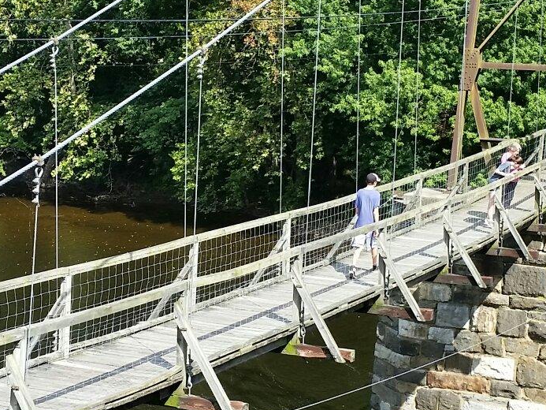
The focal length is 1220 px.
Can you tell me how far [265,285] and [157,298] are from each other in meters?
2.62

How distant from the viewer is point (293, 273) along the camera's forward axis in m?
10.0

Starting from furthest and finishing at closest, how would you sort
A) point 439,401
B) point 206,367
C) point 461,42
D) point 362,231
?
point 461,42 > point 439,401 > point 362,231 > point 206,367

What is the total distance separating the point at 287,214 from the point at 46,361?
2703 mm

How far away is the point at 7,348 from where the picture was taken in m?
19.1

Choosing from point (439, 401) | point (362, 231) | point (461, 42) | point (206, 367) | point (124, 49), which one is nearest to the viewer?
point (206, 367)

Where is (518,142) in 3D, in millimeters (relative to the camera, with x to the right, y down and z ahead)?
(3103, -790, 15274)

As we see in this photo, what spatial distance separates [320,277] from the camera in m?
12.0

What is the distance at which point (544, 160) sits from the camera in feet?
49.7

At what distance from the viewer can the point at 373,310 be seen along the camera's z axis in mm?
11132

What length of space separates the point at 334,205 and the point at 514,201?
2757 millimetres

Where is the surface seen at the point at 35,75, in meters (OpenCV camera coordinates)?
(-6.42, -3.51, 33.18)

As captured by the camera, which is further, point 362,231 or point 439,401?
point 439,401

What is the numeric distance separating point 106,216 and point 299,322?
2294 centimetres

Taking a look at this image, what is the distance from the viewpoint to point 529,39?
24717mm

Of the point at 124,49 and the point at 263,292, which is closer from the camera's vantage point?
the point at 263,292

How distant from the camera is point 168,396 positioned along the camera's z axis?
895 cm

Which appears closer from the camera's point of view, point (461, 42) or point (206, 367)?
point (206, 367)

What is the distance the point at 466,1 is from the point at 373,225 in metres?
14.9

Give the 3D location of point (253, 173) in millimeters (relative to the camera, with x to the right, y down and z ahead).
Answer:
(-498, -813, 31062)

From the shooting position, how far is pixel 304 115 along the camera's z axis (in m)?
28.6

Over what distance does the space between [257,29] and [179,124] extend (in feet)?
15.8

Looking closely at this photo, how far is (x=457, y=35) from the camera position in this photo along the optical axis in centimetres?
2534
